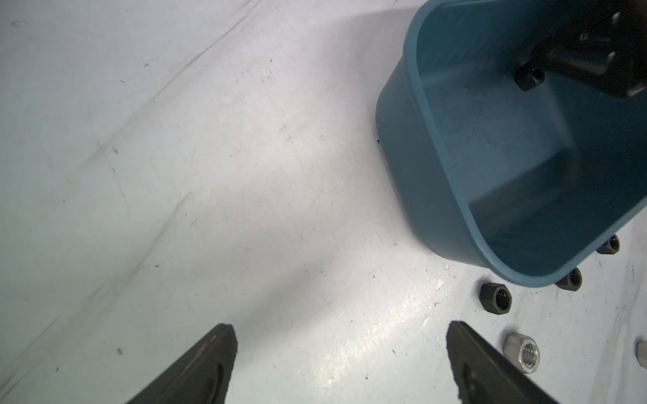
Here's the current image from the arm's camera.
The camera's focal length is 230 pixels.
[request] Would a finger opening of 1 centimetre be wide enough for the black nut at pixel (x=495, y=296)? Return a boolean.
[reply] false
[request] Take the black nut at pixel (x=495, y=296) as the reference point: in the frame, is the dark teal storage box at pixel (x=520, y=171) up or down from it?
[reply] up
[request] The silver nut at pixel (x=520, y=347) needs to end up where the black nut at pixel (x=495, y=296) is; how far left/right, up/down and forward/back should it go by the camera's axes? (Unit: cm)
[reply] left 2.5 centimetres; up 4.1 centimetres; back 0.6 centimetres
